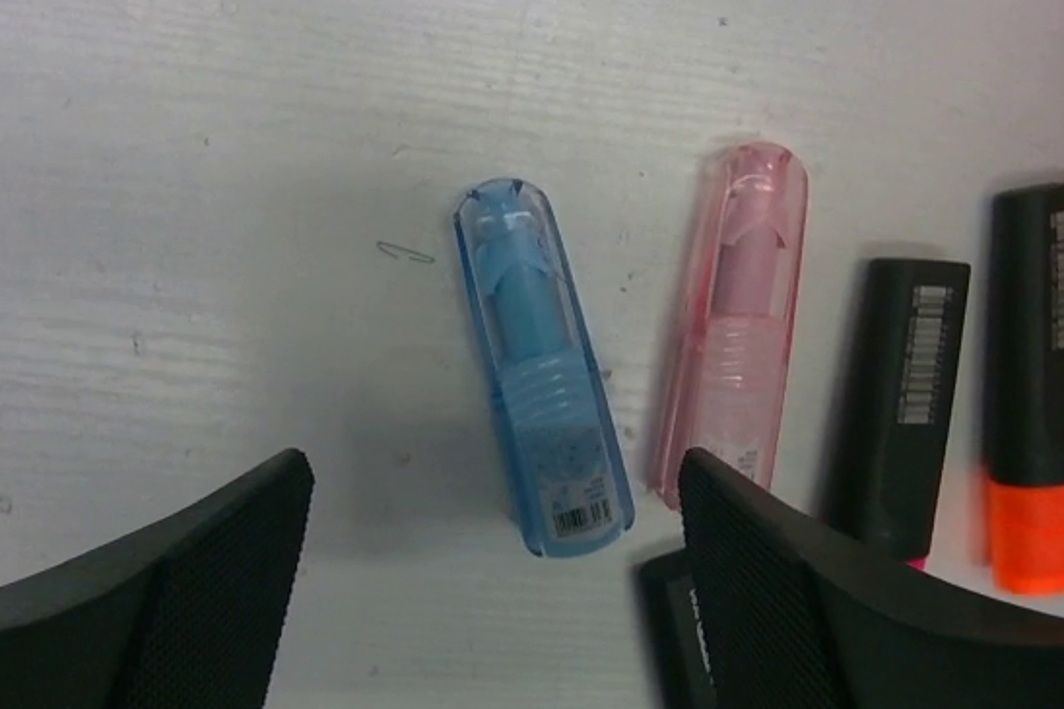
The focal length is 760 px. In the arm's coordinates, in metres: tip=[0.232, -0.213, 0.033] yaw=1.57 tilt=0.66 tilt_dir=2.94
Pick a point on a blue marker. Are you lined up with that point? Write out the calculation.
Blue marker: at (544, 387)
Spot straight below the gripper: (471, 463)
Error right in the image ≈ 0.015 m
Error up in the image ≈ 0.020 m
Image right, in the arm's axes = (cos(yaw), sin(yaw)) = (cos(1.57), sin(1.57)) = (0.001, 1.000)
Image up, in the arm's axes = (-sin(yaw), cos(yaw)) = (-1.000, 0.001)
Move = error right × image right + error up × image up = 0.015 × (0.001, 1.000) + 0.020 × (-1.000, 0.001) = (-0.020, 0.015) m
New position = tip + move = (0.232, -0.213) + (-0.020, 0.015) = (0.212, -0.198) m
Length of the move = √((-0.020)² + 0.015²) = 0.025 m
Lined up (within 0.02 m)? 0.025 ≥ 0.02, so no
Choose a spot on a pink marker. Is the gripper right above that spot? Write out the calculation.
Pink marker: at (732, 327)
Spot straight below the gripper: (471, 463)
Error right in the image ≈ 0.057 m
Error up in the image ≈ 0.032 m
Image right, in the arm's axes = (cos(yaw), sin(yaw)) = (cos(1.57), sin(1.57)) = (0.001, 1.000)
Image up, in the arm's axes = (-sin(yaw), cos(yaw)) = (-1.000, 0.001)
Move = error right × image right + error up × image up = 0.057 × (0.001, 1.000) + 0.032 × (-1.000, 0.001) = (-0.032, 0.057) m
New position = tip + move = (0.232, -0.213) + (-0.032, 0.057) = (0.200, -0.156) m
Length of the move = √((-0.032)² + 0.057²) = 0.065 m
Lined up (within 0.02 m)? 0.065 ≥ 0.02, so no
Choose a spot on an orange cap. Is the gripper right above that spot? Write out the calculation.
Orange cap: at (1043, 537)
Spot straight below the gripper: (471, 463)
Error right in the image ≈ 0.146 m
Error up in the image ≈ -0.023 m
Image right, in the arm's axes = (cos(yaw), sin(yaw)) = (cos(1.57), sin(1.57)) = (0.001, 1.000)
Image up, in the arm's axes = (-sin(yaw), cos(yaw)) = (-1.000, 0.001)
Move = error right × image right + error up × image up = 0.146 × (0.001, 1.000) + (-0.023) × (-1.000, 0.001) = (0.023, 0.146) m
New position = tip + move = (0.232, -0.213) + (0.023, 0.146) = (0.255, -0.067) m
Length of the move = √(0.023² + 0.146²) = 0.148 m
Lined up (within 0.02 m)? 0.148 ≥ 0.02, so no
